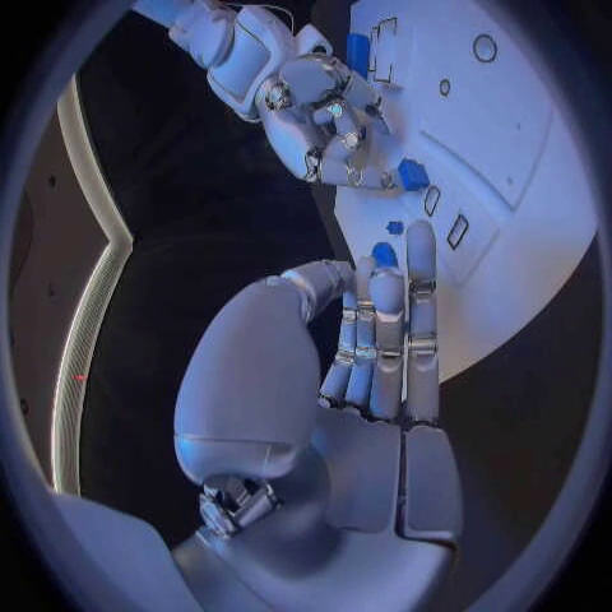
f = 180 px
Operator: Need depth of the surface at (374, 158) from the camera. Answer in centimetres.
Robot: About 20.5 centimetres.
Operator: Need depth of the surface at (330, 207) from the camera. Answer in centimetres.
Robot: About 47.1 centimetres.
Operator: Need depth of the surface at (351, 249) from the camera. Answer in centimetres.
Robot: About 37.6 centimetres.
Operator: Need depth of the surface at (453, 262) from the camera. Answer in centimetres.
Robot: About 11.8 centimetres.
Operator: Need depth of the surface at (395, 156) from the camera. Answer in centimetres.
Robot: About 16.4 centimetres.
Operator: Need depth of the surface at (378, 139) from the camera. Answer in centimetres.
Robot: About 18.5 centimetres.
